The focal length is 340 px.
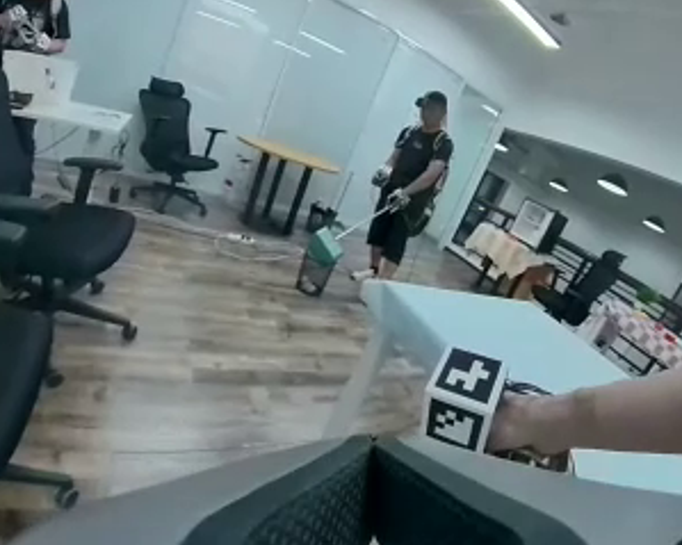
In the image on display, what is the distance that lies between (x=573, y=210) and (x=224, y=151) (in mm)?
5091

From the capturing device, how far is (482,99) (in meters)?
4.17

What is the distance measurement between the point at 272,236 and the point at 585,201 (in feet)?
16.25

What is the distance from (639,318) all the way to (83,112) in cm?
379.0

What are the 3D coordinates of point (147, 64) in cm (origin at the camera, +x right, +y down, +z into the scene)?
(-174.5, -183.2, 260.4)

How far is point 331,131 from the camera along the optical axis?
3.60m

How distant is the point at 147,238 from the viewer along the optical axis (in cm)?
209.8

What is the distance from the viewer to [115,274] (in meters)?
1.63

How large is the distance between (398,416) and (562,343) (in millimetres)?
839

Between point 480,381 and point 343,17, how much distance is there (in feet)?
12.74

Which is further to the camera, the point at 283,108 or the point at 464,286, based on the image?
the point at 464,286

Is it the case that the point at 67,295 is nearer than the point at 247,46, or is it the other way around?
the point at 67,295

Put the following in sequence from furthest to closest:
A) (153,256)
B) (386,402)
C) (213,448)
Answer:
1. (153,256)
2. (386,402)
3. (213,448)

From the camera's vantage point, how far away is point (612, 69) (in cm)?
305.4

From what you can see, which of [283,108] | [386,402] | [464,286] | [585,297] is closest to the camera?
[386,402]

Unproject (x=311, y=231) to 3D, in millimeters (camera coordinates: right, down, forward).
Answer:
(-300, -414, 3459)

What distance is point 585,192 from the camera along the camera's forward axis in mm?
4761

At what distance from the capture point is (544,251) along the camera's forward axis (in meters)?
3.11

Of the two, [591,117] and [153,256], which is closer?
[153,256]

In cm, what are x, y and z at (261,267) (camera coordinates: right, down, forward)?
(-55.1, -3.1, 236.2)

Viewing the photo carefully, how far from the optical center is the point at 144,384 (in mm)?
1153

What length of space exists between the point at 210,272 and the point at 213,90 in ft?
6.53

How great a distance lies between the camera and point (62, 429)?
85.6 centimetres
